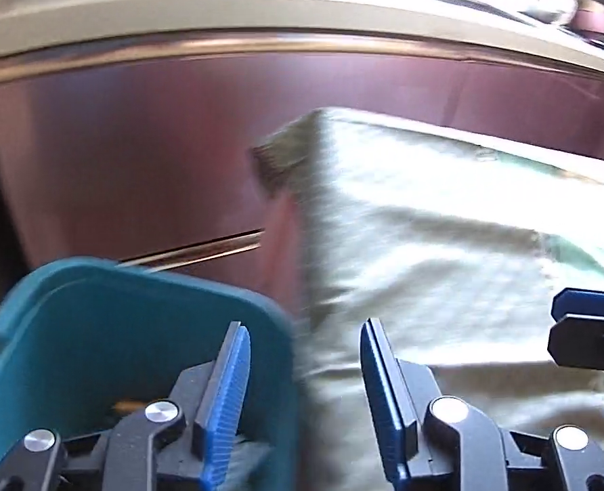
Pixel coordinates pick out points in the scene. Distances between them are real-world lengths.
The straight-line distance between pixel (505,186) and pixel (561,89) is 79.5 centimeters.
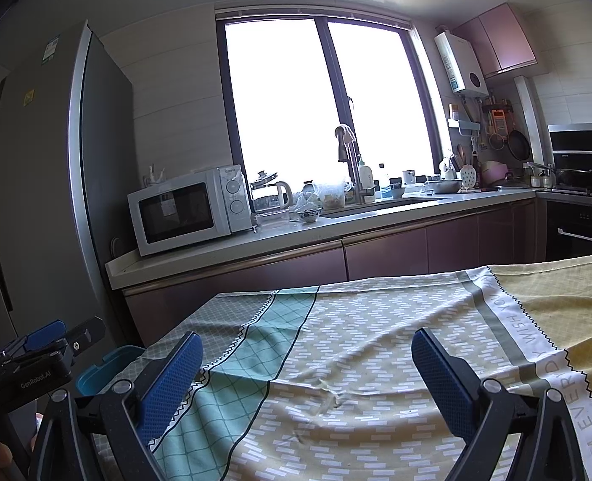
The straight-line distance between pixel (158,323) and pixel (294,191) is 94.0 centimeters.
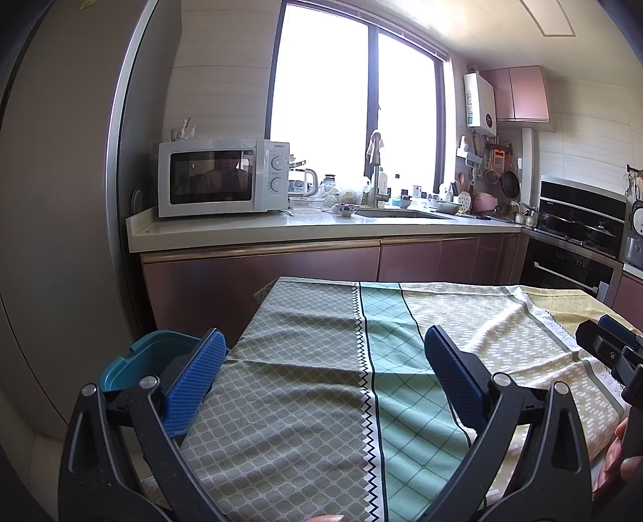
The straight-line distance between pixel (500,290) and pixel (337,371) is 48.3 centimeters.
